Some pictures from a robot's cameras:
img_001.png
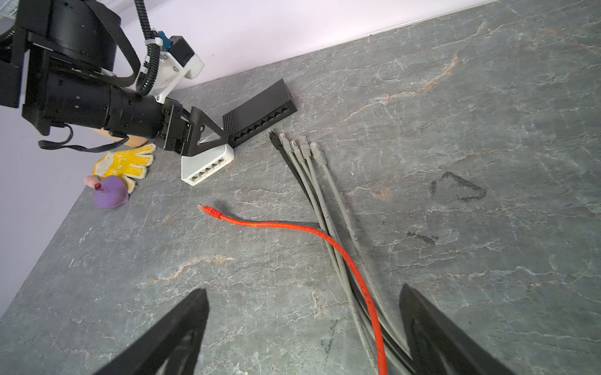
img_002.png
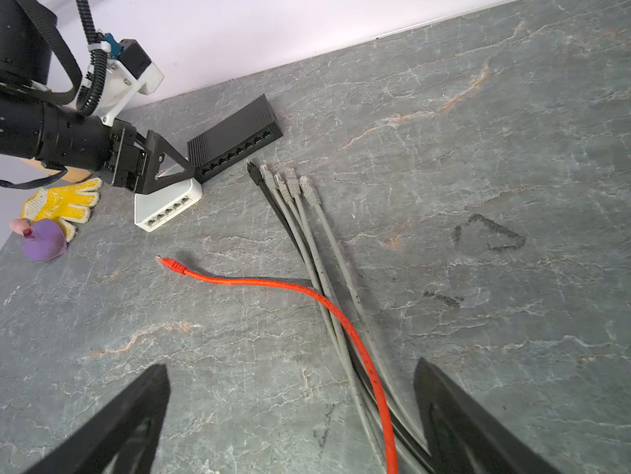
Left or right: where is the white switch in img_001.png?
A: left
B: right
A
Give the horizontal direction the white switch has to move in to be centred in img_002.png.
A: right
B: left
A
